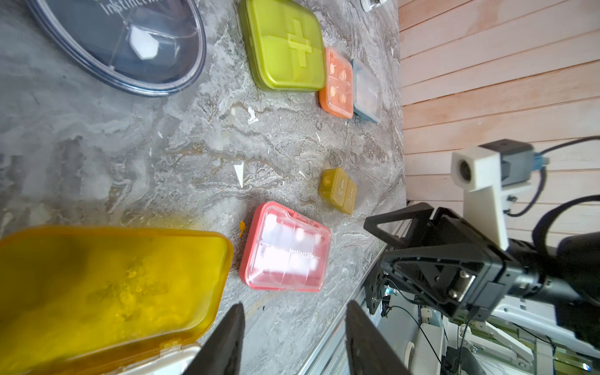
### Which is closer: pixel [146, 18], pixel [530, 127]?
pixel [146, 18]

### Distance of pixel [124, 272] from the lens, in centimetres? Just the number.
11.7

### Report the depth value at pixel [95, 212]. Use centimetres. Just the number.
10.8

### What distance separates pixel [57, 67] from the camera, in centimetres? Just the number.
9.8

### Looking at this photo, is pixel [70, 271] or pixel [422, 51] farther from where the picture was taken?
pixel [422, 51]

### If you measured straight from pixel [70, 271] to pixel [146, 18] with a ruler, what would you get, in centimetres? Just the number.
12.6

